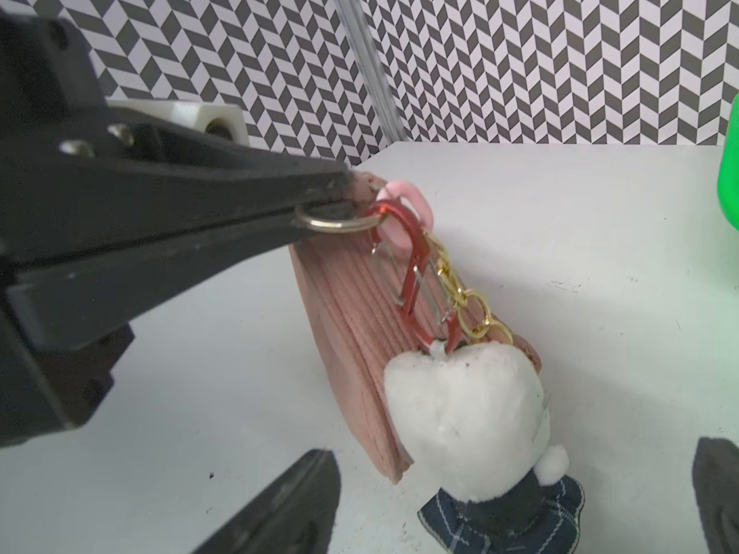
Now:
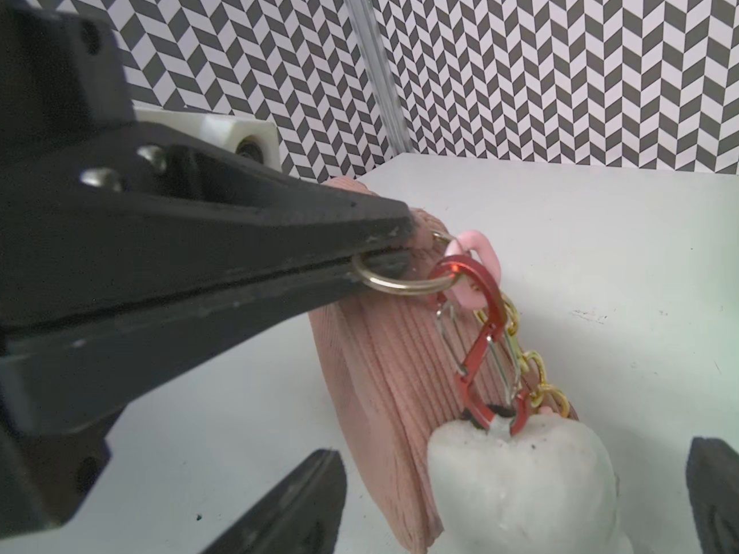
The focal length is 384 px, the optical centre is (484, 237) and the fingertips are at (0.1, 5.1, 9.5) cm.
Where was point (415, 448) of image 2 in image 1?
[375, 376]
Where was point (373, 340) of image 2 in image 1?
[331, 285]
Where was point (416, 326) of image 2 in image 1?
[369, 273]
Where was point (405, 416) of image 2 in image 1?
[364, 349]
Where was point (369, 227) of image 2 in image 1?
[308, 180]
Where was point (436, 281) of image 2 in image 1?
[365, 220]
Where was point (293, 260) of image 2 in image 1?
[242, 209]
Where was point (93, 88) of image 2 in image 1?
[65, 78]
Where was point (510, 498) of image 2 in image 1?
[446, 405]
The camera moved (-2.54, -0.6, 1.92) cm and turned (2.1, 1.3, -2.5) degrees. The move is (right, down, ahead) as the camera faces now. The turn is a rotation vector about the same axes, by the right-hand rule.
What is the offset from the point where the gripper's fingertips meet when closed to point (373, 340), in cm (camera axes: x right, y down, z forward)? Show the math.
Same point in image 1: (331, 285)
Lens distortion: small
With the camera's turn undone = (331, 285) rotated by (-2.1, -1.3, 2.5) degrees = (318, 293)
Shift in x = 318 - 373 = -55 px
Pixels from centre = 318 - 484 = -166 px
Depth = (focal length * move right - pixels from centre * move ahead) / shift = (384 * (-2.54) - (-166) * 1.92) / (-55) = (-975.36 - (-318.72)) / (-55) = -656.64 / (-55) = 11.9 cm
Right of the camera ≈ -3.5 cm
Down from the camera ≈ 3.0 cm
From the fingertips = (right, down, depth) - fingertips = (-3.5, 3.0, 11.9) - (0.1, 5.1, 9.5) = (-3.6, -2.1, 2.4) cm
Between the fingers? no
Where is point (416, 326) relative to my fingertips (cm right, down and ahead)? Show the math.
Same point in image 1: (369, 273)
Lens distortion: small
With the camera's turn undone = (369, 273) rotated by (-2.1, -1.3, 2.5) degrees = (357, 282)
Shift in x = 357 - 416 = -59 px
Pixels from centre = 357 - 484 = -127 px
Depth = (focal length * move right - pixels from centre * move ahead) / shift = (384 * (-2.54) - (-127) * 1.92) / (-59) = (-975.36 - (-243.84)) / (-59) = -731.52 / (-59) = 12.4 cm
Right of the camera ≈ -2.2 cm
Down from the camera ≈ 2.7 cm
From the fingertips = (right, down, depth) - fingertips = (-2.2, 2.7, 12.4) - (0.1, 5.1, 9.5) = (-2.3, -2.4, 2.9) cm
Between the fingers? no
